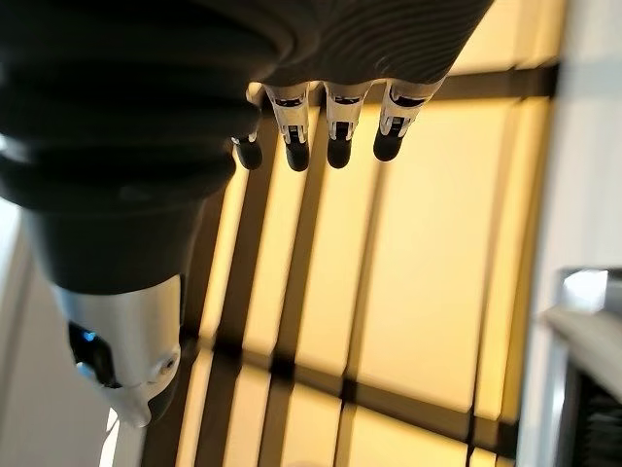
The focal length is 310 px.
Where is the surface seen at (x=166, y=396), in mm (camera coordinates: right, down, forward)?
(-52, 59, 123)

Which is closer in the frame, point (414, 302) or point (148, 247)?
point (148, 247)

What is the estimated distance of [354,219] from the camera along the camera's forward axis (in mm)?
728

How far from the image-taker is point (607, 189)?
499 millimetres

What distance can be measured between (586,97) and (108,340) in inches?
30.12

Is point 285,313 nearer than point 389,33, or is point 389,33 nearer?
point 389,33

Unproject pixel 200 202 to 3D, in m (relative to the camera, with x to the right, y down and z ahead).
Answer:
(-0.024, -0.012, 0.078)

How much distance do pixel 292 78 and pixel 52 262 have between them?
81 millimetres

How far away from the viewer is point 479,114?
626 mm

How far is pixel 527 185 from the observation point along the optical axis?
0.575 m

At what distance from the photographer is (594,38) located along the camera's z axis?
521 millimetres

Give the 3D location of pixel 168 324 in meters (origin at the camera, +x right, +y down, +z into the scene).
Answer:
(-0.040, 0.024, 0.097)

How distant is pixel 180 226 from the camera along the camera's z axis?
78mm

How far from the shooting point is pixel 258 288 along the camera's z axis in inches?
31.66

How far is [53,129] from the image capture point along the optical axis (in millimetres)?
54

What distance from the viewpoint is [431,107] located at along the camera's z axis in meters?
0.670

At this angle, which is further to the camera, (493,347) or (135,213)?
(493,347)

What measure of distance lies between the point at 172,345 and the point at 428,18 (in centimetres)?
11.7

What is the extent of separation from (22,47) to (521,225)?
27.70 inches

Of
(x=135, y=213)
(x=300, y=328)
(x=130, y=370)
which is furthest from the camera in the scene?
(x=300, y=328)

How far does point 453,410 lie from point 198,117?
717mm

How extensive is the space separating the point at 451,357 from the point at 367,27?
674 millimetres

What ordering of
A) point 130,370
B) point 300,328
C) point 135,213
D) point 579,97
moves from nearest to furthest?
point 135,213, point 130,370, point 579,97, point 300,328
